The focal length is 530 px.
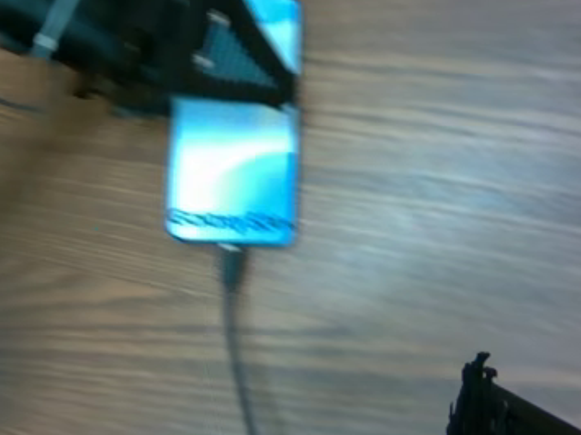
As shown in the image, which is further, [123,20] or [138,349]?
[138,349]

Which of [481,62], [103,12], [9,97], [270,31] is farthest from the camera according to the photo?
[9,97]

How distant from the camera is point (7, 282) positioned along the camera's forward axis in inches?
14.41

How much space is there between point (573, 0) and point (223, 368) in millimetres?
286

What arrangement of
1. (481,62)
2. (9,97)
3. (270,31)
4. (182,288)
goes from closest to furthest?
1. (270,31)
2. (481,62)
3. (182,288)
4. (9,97)

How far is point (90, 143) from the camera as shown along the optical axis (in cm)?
36.3

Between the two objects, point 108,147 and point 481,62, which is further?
point 108,147

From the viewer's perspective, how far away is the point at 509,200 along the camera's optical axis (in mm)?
308

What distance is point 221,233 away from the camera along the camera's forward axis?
1.012 feet

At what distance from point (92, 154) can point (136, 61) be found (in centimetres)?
14.4

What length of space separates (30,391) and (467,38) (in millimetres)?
364

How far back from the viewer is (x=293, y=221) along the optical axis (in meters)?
0.32

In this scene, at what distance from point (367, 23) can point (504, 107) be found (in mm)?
92

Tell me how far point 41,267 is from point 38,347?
0.06 metres

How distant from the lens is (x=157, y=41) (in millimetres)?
236

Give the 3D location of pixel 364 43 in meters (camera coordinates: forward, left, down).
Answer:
(0.332, -0.043, -0.106)

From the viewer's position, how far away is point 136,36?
231 millimetres

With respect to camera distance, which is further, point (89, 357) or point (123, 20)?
point (89, 357)

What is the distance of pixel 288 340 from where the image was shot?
32.3 centimetres

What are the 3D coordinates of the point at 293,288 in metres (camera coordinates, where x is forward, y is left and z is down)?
(0.325, -0.001, 0.043)

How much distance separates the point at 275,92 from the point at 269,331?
5.63 inches

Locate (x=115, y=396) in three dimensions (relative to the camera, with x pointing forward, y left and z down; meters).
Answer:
(0.341, 0.117, 0.120)

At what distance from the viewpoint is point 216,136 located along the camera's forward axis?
30.8 centimetres
